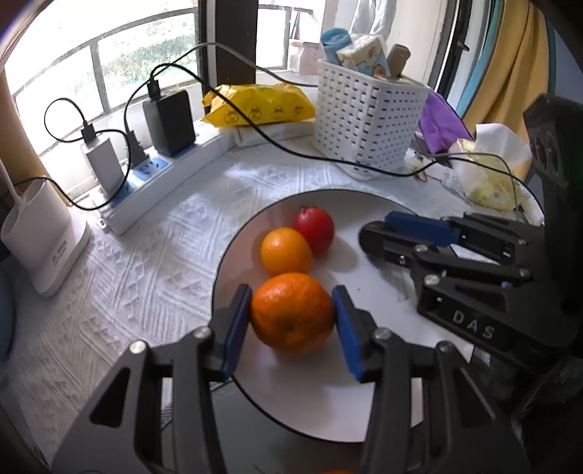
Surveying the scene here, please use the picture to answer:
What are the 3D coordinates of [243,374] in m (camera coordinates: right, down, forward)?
(-0.023, 0.069, 0.093)

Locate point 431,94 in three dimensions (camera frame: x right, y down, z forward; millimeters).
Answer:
(258, -255, 282)

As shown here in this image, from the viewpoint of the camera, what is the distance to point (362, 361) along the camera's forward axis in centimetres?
6.7

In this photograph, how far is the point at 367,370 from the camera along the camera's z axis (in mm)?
63

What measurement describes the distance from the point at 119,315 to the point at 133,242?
0.071 meters

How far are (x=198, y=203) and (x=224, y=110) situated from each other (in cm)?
11.5

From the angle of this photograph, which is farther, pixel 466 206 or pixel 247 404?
pixel 466 206

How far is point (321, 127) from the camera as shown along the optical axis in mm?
242

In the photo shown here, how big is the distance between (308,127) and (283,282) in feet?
0.785

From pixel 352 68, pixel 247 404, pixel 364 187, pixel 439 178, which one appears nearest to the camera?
pixel 247 404

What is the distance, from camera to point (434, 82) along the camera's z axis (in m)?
0.575

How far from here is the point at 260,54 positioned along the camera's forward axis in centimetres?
146.9

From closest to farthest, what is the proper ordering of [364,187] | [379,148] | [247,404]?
1. [247,404]
2. [379,148]
3. [364,187]

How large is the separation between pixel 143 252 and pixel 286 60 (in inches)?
83.11

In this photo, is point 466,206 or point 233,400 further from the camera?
point 466,206

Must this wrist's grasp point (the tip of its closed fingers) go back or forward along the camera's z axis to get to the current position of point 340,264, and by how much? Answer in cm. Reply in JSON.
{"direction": "forward", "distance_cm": 3.1}

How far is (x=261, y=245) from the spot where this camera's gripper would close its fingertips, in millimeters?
36

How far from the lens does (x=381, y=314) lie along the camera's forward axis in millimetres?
137

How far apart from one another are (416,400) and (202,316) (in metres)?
0.159

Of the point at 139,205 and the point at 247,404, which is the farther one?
the point at 139,205

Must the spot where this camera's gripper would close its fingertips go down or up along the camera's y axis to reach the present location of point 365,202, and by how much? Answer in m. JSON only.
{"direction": "up", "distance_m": 0.062}

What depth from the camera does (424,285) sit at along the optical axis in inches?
3.14

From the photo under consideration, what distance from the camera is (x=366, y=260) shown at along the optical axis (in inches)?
6.46

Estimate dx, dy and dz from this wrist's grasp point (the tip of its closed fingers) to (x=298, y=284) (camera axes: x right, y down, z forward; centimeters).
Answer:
(0.4, -1.1, -2.6)

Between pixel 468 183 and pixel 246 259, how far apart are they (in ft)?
0.952

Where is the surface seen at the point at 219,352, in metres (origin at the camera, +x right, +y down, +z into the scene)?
(-0.025, 0.042, 0.070)

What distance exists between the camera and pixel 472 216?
0.125m
